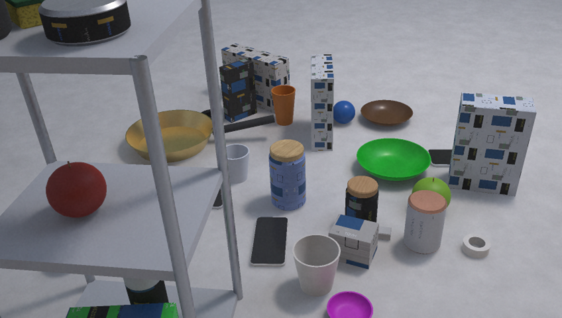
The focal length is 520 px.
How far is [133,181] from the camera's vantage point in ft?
2.579

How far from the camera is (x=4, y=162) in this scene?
54.93 inches

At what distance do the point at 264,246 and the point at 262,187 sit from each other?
21.6cm

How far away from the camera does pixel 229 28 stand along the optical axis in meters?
2.252

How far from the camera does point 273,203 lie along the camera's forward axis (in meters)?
1.181

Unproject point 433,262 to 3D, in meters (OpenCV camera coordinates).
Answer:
(0.300, 0.202, 1.019)

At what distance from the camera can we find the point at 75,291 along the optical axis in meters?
0.992

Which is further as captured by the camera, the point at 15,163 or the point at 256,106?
the point at 256,106

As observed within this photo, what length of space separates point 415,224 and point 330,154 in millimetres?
410

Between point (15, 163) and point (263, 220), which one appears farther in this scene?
point (15, 163)

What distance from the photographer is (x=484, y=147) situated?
1140mm

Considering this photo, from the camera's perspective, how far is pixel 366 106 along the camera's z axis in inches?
60.53

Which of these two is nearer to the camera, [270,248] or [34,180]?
[34,180]

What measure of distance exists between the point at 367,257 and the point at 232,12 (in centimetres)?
174.9

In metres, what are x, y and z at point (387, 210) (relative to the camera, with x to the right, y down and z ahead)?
(0.238, 0.115, 1.160)

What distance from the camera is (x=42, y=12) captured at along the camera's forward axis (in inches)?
19.69

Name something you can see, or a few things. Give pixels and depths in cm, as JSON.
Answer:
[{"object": "box", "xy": [322, 102], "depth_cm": 130.2}, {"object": "bowl", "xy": [386, 112], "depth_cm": 153.8}, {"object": "phone", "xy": [270, 242], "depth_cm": 107.3}]

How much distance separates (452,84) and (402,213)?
717 millimetres
